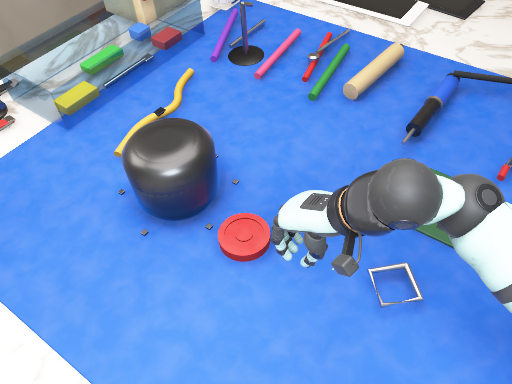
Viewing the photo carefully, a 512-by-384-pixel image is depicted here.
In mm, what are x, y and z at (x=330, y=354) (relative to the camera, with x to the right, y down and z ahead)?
(126, 275, 779)

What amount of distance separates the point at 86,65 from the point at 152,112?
30.1 centimetres

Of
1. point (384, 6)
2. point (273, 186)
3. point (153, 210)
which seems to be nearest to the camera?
point (153, 210)

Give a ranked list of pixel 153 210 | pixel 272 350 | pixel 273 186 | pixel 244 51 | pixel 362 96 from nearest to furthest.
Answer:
pixel 272 350, pixel 153 210, pixel 273 186, pixel 362 96, pixel 244 51

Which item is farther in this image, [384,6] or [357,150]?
[384,6]

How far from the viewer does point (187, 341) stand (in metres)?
0.806

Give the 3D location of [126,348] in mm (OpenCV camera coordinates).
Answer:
(-226, 273, 802)

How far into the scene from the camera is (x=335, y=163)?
1073mm

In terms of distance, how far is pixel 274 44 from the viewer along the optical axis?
1421 millimetres

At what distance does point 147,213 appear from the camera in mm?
1001

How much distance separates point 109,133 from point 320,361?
0.769 metres

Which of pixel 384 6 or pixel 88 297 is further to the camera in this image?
pixel 384 6

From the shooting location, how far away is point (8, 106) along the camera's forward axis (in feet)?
4.233

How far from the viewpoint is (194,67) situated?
136.0 cm

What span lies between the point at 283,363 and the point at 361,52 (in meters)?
0.961

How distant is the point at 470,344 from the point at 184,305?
0.503m

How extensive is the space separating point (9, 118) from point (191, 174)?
26.03 inches

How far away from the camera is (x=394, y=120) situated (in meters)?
1.163

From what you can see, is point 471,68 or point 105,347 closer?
point 105,347

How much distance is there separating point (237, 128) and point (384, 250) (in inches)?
19.12

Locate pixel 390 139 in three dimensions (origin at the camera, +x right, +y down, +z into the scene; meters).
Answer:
(0.327, -0.128, 1.118)

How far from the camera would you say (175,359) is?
2.577ft

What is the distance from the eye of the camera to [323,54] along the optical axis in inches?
54.04
